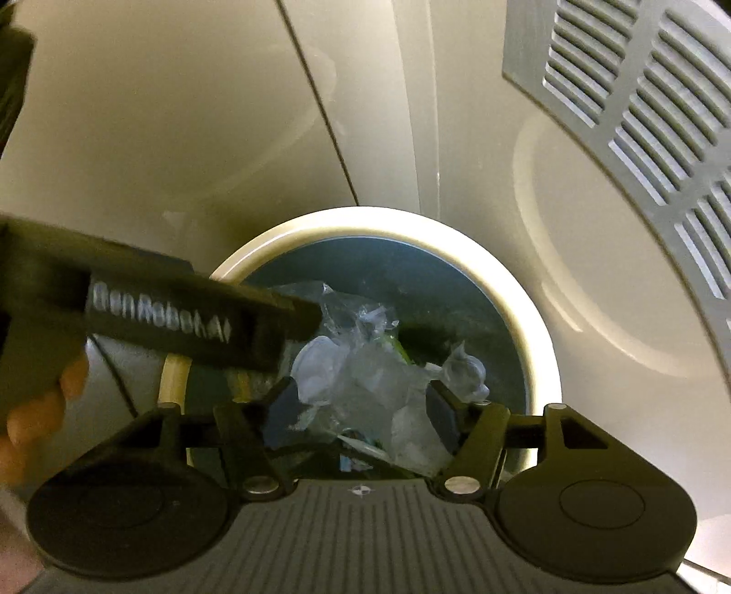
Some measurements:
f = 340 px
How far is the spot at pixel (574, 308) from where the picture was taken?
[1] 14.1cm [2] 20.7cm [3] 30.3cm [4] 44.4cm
[2] 20.7cm

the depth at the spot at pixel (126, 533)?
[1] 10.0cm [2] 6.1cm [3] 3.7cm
[3] 3.7cm

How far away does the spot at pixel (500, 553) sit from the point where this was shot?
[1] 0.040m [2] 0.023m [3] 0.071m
[1] 0.040m

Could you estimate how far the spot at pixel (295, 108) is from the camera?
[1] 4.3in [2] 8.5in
[2] 8.5in

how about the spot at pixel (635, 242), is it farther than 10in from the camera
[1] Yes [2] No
[2] No

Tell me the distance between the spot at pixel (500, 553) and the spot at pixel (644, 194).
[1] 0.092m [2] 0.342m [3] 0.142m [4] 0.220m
[3] 0.142m

